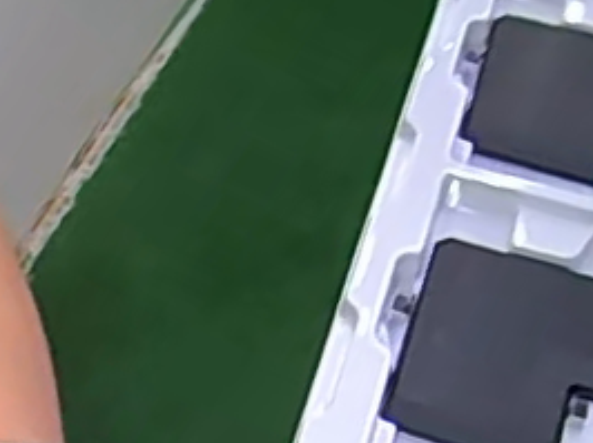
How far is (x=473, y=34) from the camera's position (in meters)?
0.393

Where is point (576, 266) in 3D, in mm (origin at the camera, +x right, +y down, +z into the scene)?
(76, 12, 344)

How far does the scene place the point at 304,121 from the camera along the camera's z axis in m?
0.402

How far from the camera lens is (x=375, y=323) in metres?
0.319

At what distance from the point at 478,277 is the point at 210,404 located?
0.079m

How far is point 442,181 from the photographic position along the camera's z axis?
13.88 inches

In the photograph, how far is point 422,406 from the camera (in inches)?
12.07

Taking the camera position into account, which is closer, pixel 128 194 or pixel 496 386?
pixel 496 386

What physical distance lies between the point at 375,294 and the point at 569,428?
0.058 m

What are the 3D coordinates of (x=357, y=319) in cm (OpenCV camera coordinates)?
(1.5, 2.4, 31.5)

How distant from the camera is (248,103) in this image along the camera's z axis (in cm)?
41.0

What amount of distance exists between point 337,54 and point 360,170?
0.060m

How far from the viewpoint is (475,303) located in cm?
33.4

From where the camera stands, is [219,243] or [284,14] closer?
[219,243]

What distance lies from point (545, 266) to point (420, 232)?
1.42 inches

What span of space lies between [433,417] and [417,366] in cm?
1.5

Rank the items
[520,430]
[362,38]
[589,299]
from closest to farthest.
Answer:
[520,430]
[589,299]
[362,38]

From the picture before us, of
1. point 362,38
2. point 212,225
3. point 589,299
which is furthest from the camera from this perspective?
point 362,38

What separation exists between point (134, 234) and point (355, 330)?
8.4 cm

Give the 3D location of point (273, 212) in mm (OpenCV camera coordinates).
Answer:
(-7, -3, 376)

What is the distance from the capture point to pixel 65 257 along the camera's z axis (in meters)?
0.359

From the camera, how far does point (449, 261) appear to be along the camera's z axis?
1.127 feet

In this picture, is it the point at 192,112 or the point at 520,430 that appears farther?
the point at 192,112
